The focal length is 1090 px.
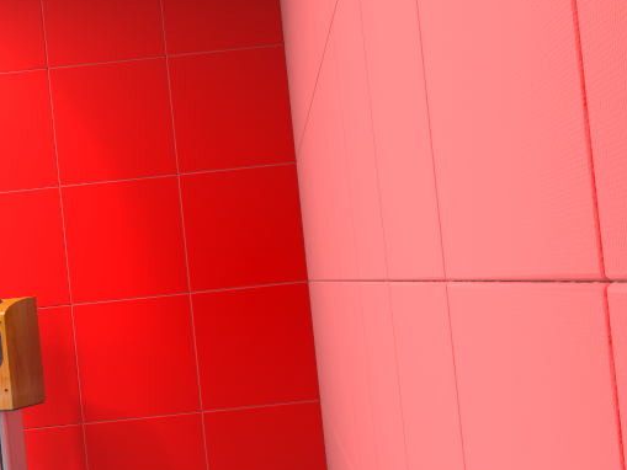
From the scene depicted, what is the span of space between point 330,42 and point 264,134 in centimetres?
242

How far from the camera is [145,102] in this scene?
4.57 metres

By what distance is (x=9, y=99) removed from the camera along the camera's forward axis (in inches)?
179

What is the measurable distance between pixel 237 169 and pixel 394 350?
120 inches

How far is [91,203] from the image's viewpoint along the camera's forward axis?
4541 mm

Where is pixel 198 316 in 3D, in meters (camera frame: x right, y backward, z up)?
(-0.48, -4.54, -0.34)

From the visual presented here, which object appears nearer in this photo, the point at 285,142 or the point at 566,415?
the point at 566,415

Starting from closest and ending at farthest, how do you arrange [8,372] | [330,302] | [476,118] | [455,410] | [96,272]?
1. [476,118]
2. [455,410]
3. [330,302]
4. [8,372]
5. [96,272]

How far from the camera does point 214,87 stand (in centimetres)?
459

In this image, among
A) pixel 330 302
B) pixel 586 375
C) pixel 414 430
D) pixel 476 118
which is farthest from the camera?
pixel 330 302

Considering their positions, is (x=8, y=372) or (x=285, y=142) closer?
(x=8, y=372)

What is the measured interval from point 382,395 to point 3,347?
2.45 metres

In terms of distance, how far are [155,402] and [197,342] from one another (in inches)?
12.1

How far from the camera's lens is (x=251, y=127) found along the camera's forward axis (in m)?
4.58

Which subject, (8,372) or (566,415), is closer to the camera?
(566,415)

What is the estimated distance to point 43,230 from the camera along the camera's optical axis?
4.53m

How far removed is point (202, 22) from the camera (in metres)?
4.59

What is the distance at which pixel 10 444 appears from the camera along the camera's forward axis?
13.1 ft

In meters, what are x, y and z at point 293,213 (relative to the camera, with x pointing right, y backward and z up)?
(-0.08, -4.58, 0.09)

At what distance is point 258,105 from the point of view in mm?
4587

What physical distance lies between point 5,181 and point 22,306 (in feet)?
2.34

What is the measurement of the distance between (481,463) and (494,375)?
0.13m

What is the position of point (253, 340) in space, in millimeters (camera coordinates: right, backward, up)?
(-253, -4546, -440)
